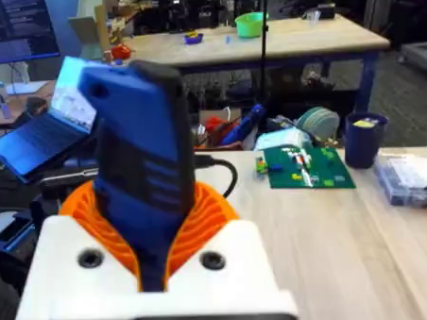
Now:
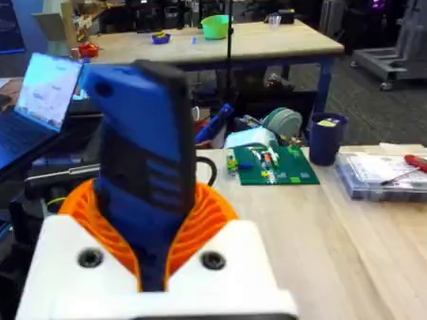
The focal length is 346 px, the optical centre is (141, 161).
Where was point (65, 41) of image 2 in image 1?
[98, 43]
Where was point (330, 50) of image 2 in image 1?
[373, 45]
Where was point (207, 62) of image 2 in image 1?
[240, 61]
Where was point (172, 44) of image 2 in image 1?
[205, 44]
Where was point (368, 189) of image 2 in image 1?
[409, 194]
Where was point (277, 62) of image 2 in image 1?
[315, 60]
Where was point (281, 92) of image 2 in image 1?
[319, 92]
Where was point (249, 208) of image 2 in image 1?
[279, 212]
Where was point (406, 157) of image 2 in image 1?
out of view
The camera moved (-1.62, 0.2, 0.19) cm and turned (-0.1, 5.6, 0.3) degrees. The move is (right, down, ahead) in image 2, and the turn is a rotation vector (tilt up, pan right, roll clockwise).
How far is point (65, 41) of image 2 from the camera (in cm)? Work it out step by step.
In image 1: (98, 43)
Lens distortion: small
With the camera's turn undone = (98, 43) rotated by (0.1, -5.6, -0.3) degrees = (62, 41)
Parallax in x = 62 - 65 = -3 px, too small to triangulate
Depth by eye: about 220.7 cm
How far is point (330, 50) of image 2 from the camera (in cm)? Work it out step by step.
In image 1: (373, 45)
Lens distortion: small
With the camera's turn undone = (373, 45) rotated by (0.1, -5.6, -0.3) degrees = (326, 50)
Parallax in x = 326 - 330 = -4 px, too small to triangulate
Depth by eye: about 200.7 cm
